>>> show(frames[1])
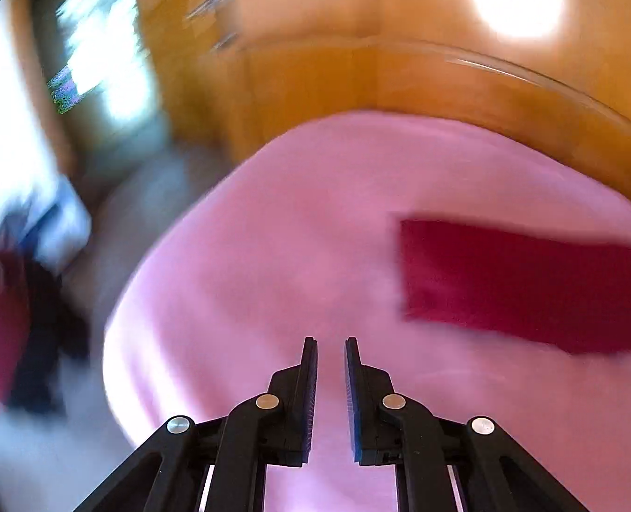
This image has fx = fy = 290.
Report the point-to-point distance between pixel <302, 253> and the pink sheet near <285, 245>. About 1.6 cm.
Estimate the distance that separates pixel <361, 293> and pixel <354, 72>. About 48.7 cm.
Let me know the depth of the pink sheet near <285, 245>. About 24.0 cm.
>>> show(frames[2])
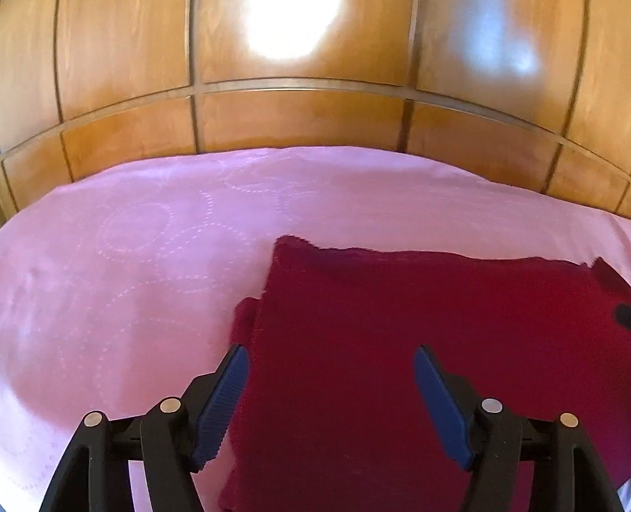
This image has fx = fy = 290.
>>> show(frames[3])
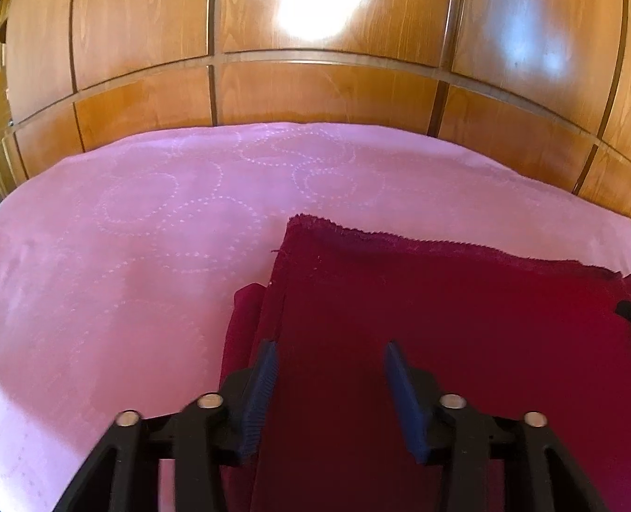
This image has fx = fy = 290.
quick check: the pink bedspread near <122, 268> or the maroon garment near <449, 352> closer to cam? The maroon garment.
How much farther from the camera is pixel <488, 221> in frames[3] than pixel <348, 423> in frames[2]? 13.5 cm.
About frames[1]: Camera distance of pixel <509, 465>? About 4.4 cm.
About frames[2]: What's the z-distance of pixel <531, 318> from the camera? About 19.3 cm.
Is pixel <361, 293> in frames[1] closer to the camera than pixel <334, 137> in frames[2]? Yes.
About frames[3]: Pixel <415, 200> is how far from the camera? About 27.8 cm.
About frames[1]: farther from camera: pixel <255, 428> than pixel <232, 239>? No.
